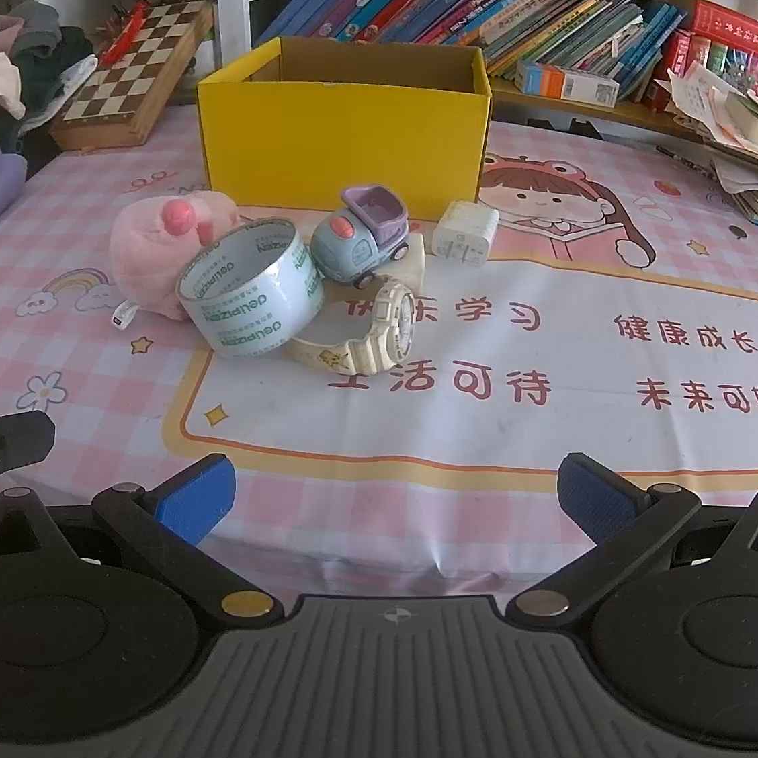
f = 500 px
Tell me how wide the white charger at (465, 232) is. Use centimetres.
4.3 cm
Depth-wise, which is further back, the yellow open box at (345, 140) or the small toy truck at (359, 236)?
the yellow open box
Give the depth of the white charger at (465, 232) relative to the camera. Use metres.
0.366 m
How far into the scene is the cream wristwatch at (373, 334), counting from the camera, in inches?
10.6 in
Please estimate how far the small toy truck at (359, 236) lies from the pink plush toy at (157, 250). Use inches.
4.9 in
